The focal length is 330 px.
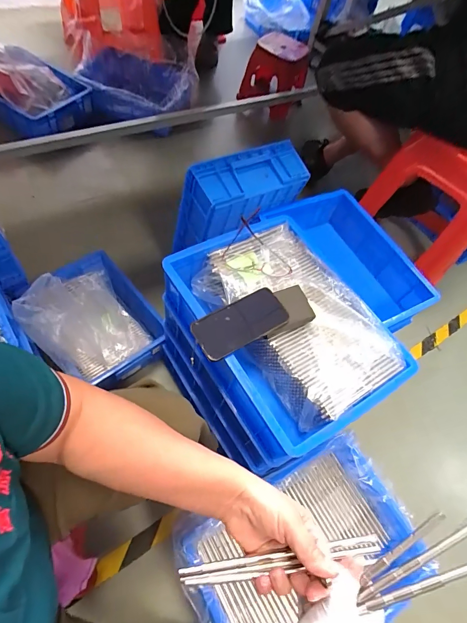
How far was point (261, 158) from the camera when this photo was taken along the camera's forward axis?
32.47 inches

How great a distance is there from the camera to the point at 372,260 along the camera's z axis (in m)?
0.927

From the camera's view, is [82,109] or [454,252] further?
[82,109]

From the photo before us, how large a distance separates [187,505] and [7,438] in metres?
0.185

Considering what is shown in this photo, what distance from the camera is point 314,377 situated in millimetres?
549

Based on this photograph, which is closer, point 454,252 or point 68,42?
point 454,252

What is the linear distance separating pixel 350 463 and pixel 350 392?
0.237 meters

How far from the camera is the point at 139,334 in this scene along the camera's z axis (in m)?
0.853

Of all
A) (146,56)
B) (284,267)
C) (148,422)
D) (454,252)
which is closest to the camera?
(148,422)

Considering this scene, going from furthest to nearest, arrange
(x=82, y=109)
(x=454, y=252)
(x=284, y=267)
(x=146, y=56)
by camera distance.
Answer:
(x=146, y=56), (x=82, y=109), (x=454, y=252), (x=284, y=267)

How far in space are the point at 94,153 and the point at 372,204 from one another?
95.6 cm

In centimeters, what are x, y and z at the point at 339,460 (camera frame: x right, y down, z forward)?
(22.8, 32.4, 67.9)

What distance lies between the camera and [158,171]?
1.334 meters

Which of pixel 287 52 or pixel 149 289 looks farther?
pixel 287 52

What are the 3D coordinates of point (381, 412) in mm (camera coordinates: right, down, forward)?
(508, 357, 1114)

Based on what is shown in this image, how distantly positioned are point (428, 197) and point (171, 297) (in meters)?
0.786

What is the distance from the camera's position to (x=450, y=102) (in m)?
0.850

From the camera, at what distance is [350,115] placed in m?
1.025

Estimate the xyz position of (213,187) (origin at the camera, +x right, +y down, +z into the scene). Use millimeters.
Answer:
(-48, -272, 784)

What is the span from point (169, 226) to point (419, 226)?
0.903 metres

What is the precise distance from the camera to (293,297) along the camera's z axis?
1.978 feet

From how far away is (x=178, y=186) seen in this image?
1167 millimetres

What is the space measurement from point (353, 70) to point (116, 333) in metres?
0.875
